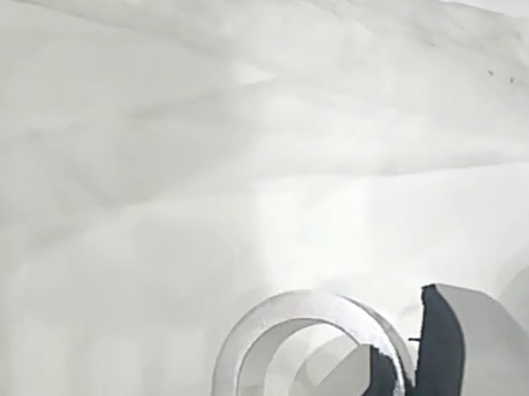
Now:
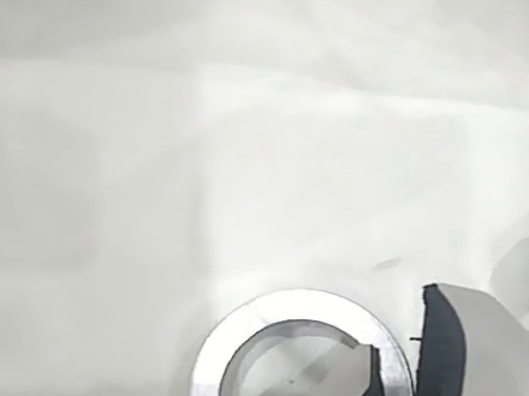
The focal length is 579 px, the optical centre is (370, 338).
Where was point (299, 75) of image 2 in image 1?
[326, 175]
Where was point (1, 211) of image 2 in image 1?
[135, 313]
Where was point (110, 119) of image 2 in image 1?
[198, 235]
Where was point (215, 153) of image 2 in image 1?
[272, 246]
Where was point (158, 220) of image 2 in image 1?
[238, 303]
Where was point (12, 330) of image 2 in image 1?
out of view
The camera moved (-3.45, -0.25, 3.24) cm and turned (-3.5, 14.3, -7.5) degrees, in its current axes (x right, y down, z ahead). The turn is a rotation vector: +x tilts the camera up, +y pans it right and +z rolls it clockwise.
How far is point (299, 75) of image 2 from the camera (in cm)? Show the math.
In image 1: (326, 175)
Lens distortion: small
With the camera's turn undone = (326, 175) rotated by (3.5, -14.3, 7.5) degrees = (199, 113)
Disparity in x = 199 − 299 = -100 px
Pixels from centre = 199 − 370 = -171 px
Depth = (focal length × move right − pixels from centre × move ahead) / disparity = (579 × (-3.45) − (-171) × 3.24) / (-100) = (-1997.55 − (-554.04)) / (-100) = -1443.51 / (-100) = 14.4 cm
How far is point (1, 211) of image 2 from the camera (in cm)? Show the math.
In image 1: (135, 313)
Lens distortion: too large to triangulate
Depth by eye ≈ 13.7 cm
